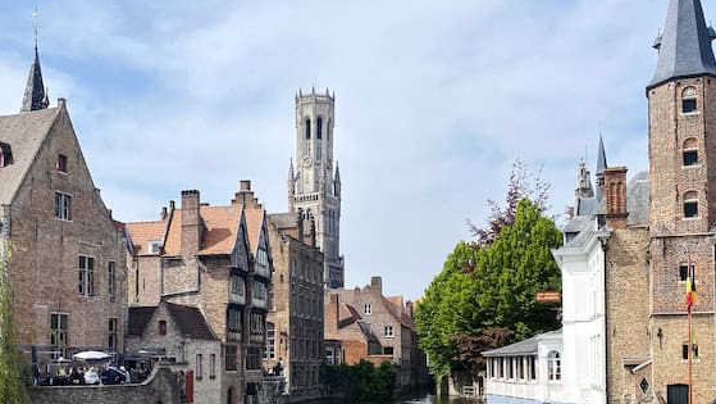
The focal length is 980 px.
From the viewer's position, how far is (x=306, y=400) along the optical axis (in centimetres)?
6658

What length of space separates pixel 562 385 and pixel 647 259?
886 centimetres

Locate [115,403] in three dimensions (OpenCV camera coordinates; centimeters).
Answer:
(-932, 775, 3701)

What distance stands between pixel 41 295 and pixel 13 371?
7.28 m

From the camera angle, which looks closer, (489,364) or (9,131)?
(9,131)

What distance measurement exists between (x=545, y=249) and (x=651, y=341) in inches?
934

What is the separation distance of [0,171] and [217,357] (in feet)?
50.1

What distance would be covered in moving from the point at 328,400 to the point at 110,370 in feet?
104

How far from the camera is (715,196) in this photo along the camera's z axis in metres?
33.6

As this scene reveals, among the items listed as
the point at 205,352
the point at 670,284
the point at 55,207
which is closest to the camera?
the point at 670,284

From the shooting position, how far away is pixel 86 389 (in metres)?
35.9

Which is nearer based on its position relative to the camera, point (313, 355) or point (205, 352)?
point (205, 352)

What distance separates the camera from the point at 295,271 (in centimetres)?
6628

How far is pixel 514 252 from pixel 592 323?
18419 mm

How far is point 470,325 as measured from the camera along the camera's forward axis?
6020 cm

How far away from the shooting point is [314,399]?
224 ft

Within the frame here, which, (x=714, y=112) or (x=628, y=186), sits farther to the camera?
(x=628, y=186)

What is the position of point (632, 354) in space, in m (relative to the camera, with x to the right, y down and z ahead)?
(10.09, 5.63, 36.58)

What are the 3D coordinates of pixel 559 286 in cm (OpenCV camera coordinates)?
(1173, 495, 5780)

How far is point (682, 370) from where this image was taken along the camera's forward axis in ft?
109

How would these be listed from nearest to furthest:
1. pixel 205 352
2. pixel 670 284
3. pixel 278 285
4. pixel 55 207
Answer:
1. pixel 670 284
2. pixel 55 207
3. pixel 205 352
4. pixel 278 285

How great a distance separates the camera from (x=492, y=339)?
5841 centimetres

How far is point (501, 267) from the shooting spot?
5840 cm
